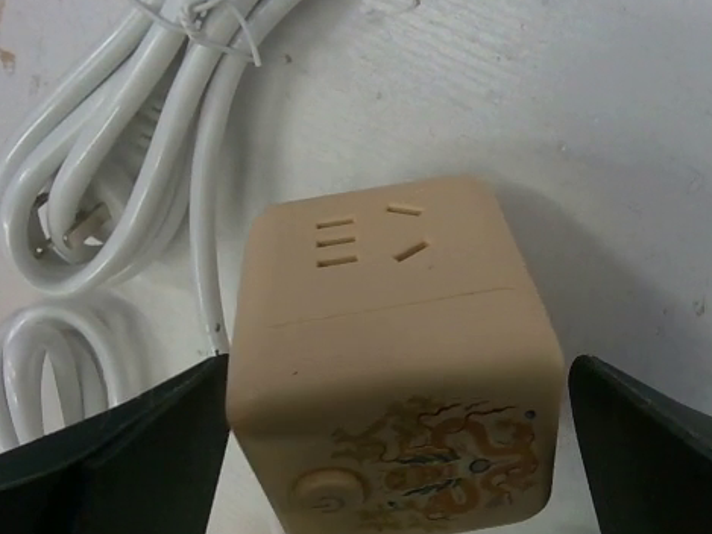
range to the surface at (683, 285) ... 5.4 inches
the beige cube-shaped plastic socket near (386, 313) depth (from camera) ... 4.3 inches
